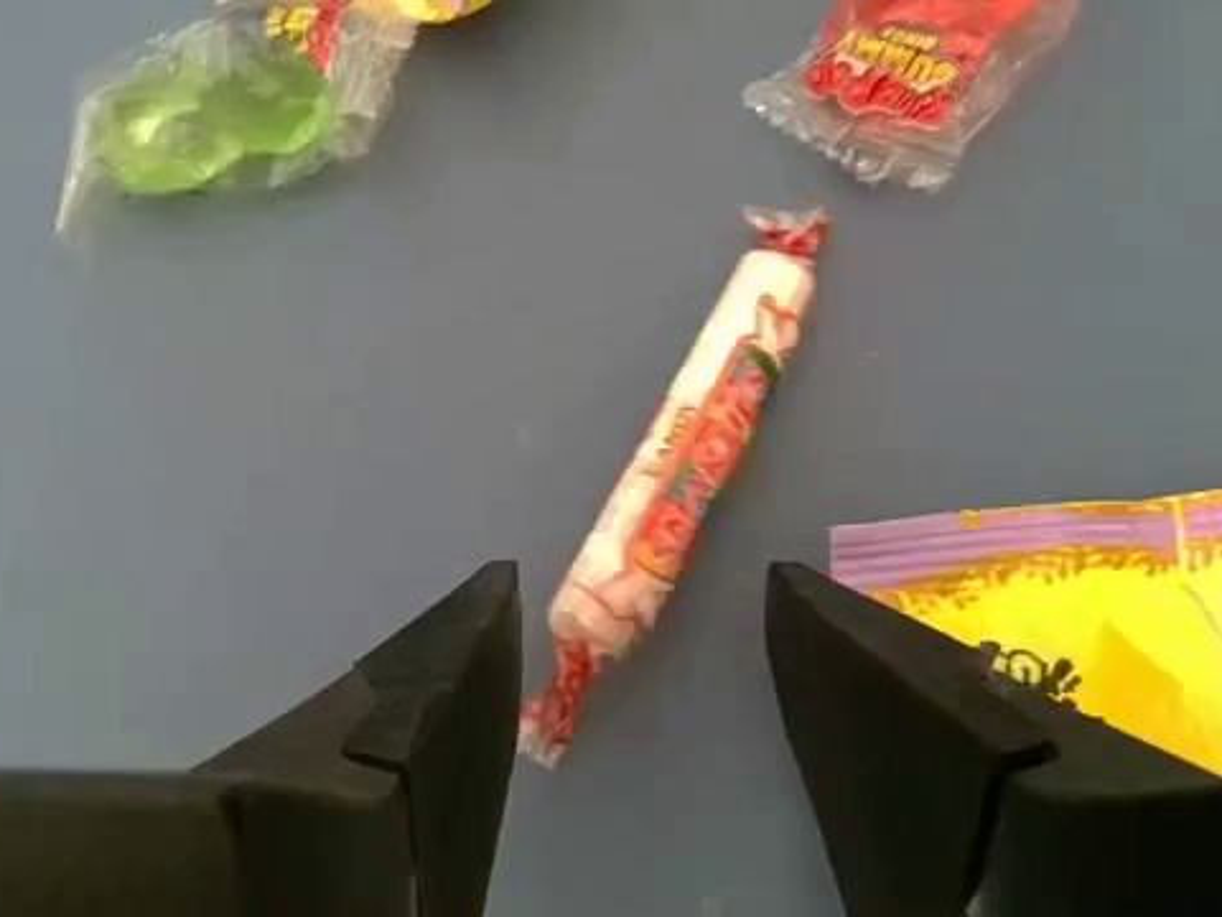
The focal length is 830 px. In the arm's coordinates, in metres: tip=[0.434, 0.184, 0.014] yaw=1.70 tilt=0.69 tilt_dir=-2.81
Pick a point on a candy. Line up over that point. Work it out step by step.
Candy: pixel (637, 546)
Spot straight below the gripper: (659, 616)
Error right in the picture ≈ -0.003 m
Error up in the picture ≈ 0.009 m
Picture right, in the arm's axes = (cos(yaw), sin(yaw)) = (cos(1.70), sin(1.70)) = (-0.129, 0.992)
Picture up, in the arm's axes = (-sin(yaw), cos(yaw)) = (-0.992, -0.129)
Move = error right · picture right + error up · picture up = -0.003 · (-0.129, 0.992) + 0.009 · (-0.992, -0.129) = (-0.009, -0.004) m
Target = tip + move = (0.434, 0.184) + (-0.009, -0.004) = (0.425, 0.180) m
Distance to move = √((-0.009)² + (-0.004)²) = 0.010 m
Lined up already (within 0.02 m)? 0.010 < 0.02, so yes
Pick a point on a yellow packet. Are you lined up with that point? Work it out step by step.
Yellow packet: pixel (1179, 610)
Spot straight below the gripper: (659, 616)
Error right in the picture ≈ 0.065 m
Error up in the picture ≈ -0.001 m
Picture right, in the arm's axes = (cos(yaw), sin(yaw)) = (cos(1.70), sin(1.70)) = (-0.129, 0.992)
Picture up, in the arm's axes = (-sin(yaw), cos(yaw)) = (-0.992, -0.129)
Move = error right · picture right + error up · picture up = 0.065 · (-0.129, 0.992) + (-0.001) · (-0.992, -0.129) = (-0.007, 0.065) m
Target = tip + move = (0.434, 0.184) + (-0.007, 0.065) = (0.427, 0.249) m
Distance to move = √((-0.007)² + 0.065²) = 0.065 m
Lined up (within 0.02 m)? 0.065 ≥ 0.02, so no
